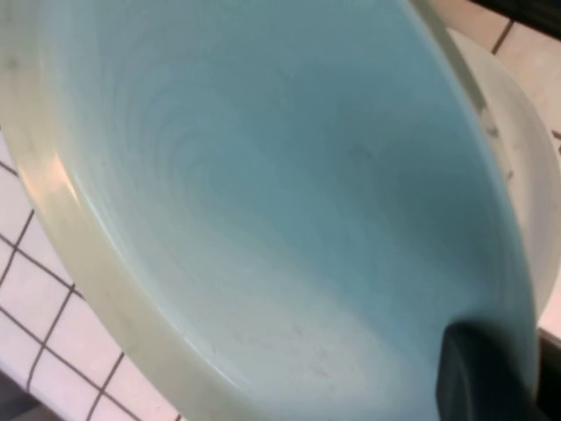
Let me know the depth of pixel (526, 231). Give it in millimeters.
About 242 mm
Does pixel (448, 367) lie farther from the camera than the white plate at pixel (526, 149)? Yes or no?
No
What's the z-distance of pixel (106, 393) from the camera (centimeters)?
About 44 cm
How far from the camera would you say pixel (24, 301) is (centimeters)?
About 46 cm
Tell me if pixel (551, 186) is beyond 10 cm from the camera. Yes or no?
Yes
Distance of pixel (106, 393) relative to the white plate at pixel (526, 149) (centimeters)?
About 36 cm
